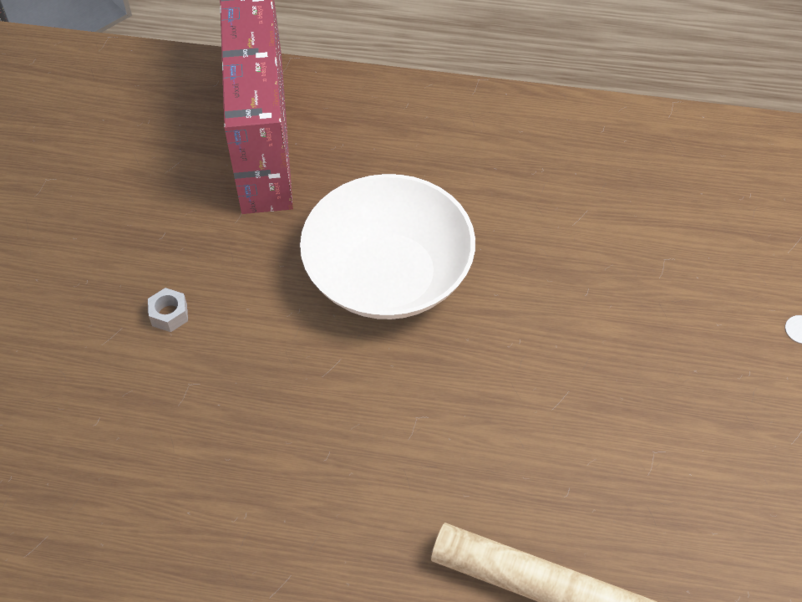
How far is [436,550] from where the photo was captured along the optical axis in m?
0.712

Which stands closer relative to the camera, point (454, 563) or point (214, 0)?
point (454, 563)

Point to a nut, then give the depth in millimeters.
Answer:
(163,302), 835 millimeters

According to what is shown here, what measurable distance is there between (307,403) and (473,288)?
150mm

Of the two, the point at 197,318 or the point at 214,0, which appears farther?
the point at 214,0

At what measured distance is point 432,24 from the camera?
1.930 m

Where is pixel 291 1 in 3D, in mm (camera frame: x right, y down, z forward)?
(-184, -506, 1965)

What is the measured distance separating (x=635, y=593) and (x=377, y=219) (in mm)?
327

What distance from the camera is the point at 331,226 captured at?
85.2cm

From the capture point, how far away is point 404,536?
0.741 m

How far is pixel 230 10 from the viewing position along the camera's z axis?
2.849ft

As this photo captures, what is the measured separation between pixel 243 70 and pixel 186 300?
17.0 cm

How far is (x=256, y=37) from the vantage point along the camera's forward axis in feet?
2.796

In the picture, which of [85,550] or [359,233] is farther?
[359,233]

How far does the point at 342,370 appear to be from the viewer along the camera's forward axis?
2.654ft

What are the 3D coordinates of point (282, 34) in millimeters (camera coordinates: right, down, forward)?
(-195, -439, 1921)

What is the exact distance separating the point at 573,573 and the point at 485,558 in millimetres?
53

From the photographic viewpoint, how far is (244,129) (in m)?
0.808
